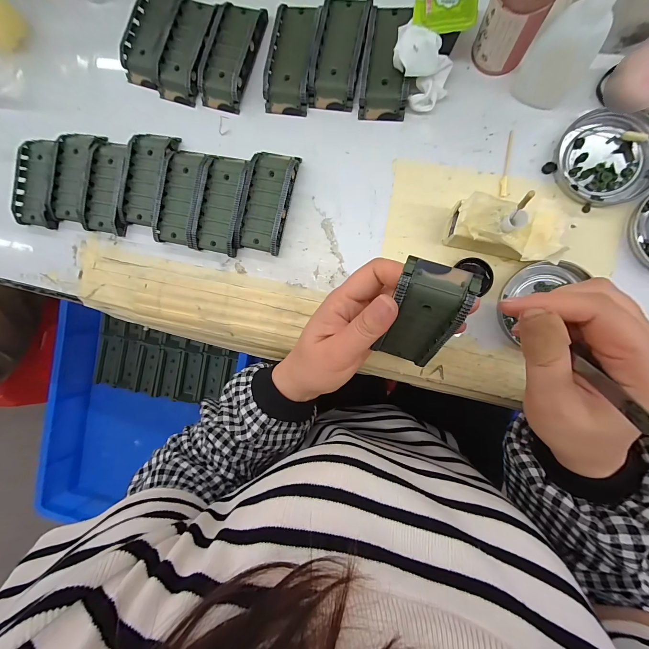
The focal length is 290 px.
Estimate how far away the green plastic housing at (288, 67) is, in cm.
28.0
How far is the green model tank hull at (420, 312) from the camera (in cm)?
20.0
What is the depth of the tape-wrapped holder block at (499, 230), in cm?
24.1
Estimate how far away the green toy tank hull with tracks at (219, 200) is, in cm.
29.1
